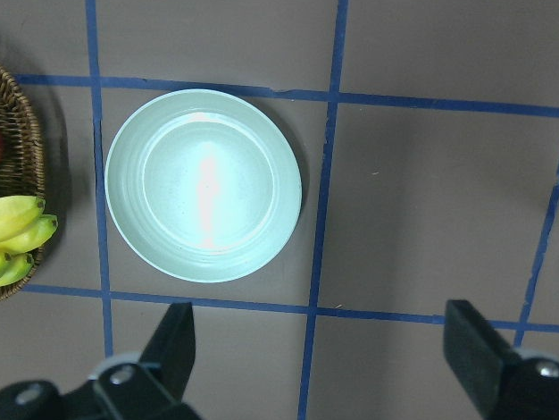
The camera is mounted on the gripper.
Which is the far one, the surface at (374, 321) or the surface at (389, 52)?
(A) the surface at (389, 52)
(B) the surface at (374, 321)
B
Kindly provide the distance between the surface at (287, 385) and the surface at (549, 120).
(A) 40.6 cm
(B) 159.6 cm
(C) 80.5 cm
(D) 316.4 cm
A
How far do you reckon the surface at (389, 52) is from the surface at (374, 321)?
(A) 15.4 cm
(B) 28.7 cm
B
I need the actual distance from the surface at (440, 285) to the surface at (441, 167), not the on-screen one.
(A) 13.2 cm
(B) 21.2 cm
A
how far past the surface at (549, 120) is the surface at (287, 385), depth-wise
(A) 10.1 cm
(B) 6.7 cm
A
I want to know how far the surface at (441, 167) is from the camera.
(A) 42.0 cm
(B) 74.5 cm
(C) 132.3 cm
A
